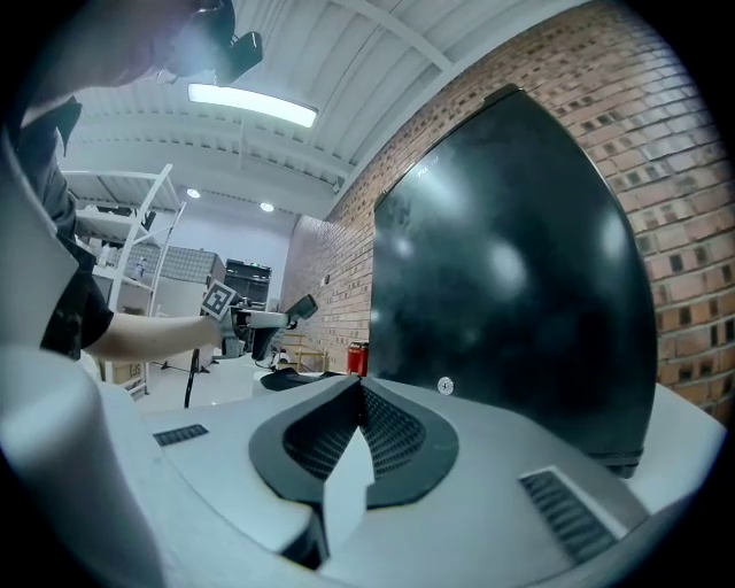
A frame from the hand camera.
From the lens, point (400,138) is about one hundred six centimetres away.
In this image, the depth of point (325,341) is roughly one hundred sixty-two centimetres.
From point (439,318) to point (247,257) it is six hundred three centimetres.
In this image, the depth of point (273,204) is roughly two hundred nineteen centimetres.
